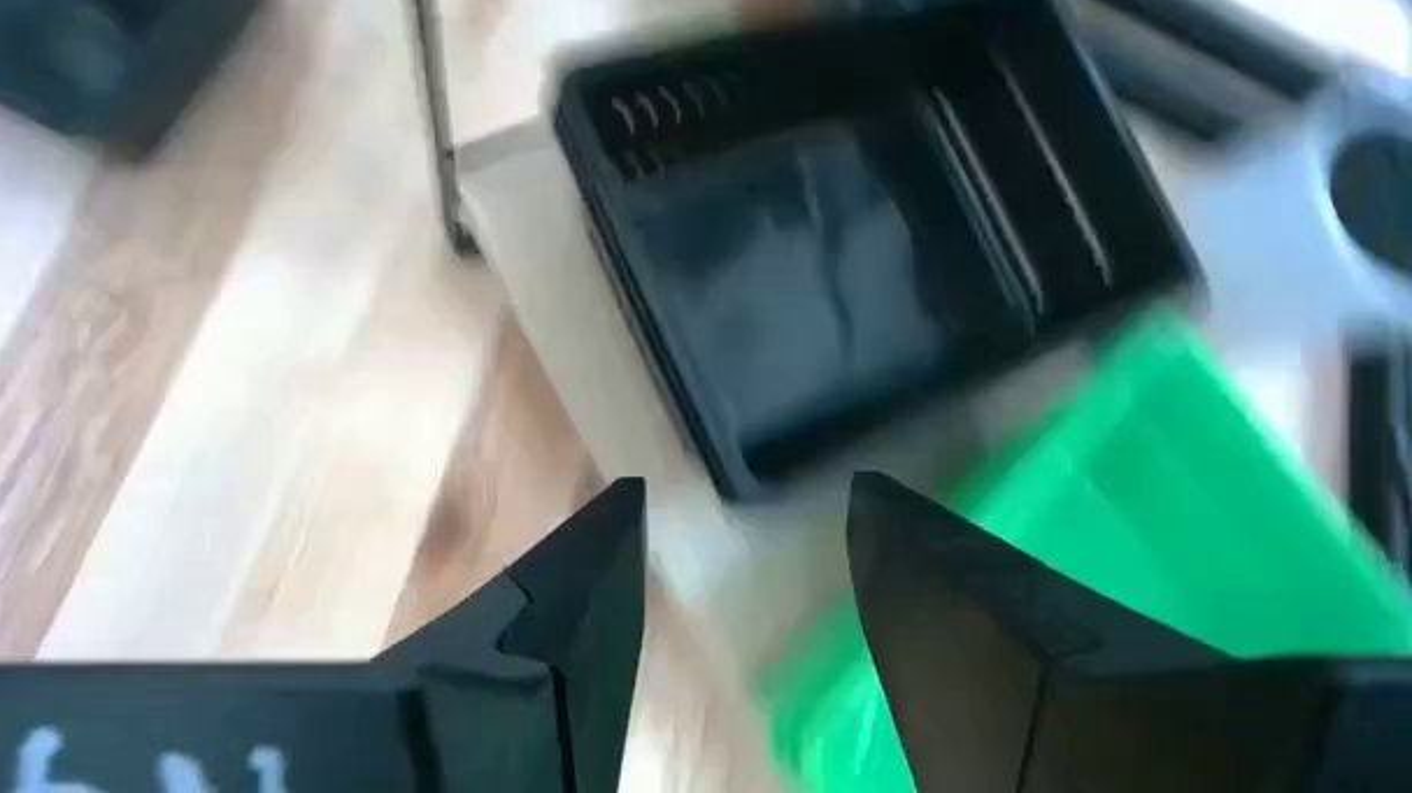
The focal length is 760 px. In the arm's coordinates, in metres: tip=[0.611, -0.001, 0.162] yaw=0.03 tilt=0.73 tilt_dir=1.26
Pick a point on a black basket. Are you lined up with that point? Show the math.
Black basket: pixel (882, 212)
Spot straight below the gripper: (562, 572)
Offset right in the picture ≈ 0.083 m
Offset up in the picture ≈ 0.109 m
Picture right, in the arm's axes = (cos(yaw), sin(yaw)) = (cos(0.03), sin(0.03)) = (1.000, 0.030)
Picture up, in the arm's axes = (-sin(yaw), cos(yaw)) = (-0.030, 1.000)
Move = offset right × picture right + offset up × picture up = 0.083 × (1.000, 0.030) + 0.109 × (-0.030, 1.000) = (0.080, 0.111) m
Goal = tip + move = (0.611, -0.001) + (0.080, 0.111) = (0.691, 0.110) m
Length of the move = √(0.080² + 0.111²) = 0.137 m
Lined up (within 0.02 m)? 0.137 ≥ 0.02, so no
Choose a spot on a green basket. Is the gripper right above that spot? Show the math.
Green basket: pixel (1150, 494)
Spot straight below the gripper: (562, 572)
Offset right in the picture ≈ 0.176 m
Offset up in the picture ≈ 0.024 m
Picture right, in the arm's axes = (cos(yaw), sin(yaw)) = (cos(0.03), sin(0.03)) = (1.000, 0.030)
Picture up, in the arm's axes = (-sin(yaw), cos(yaw)) = (-0.030, 1.000)
Move = offset right × picture right + offset up × picture up = 0.176 × (1.000, 0.030) + 0.024 × (-0.030, 1.000) = (0.175, 0.029) m
Goal = tip + move = (0.611, -0.001) + (0.175, 0.029) = (0.786, 0.028) m
Length of the move = √(0.175² + 0.029²) = 0.177 m
Lined up (within 0.02 m)? 0.177 ≥ 0.02, so no
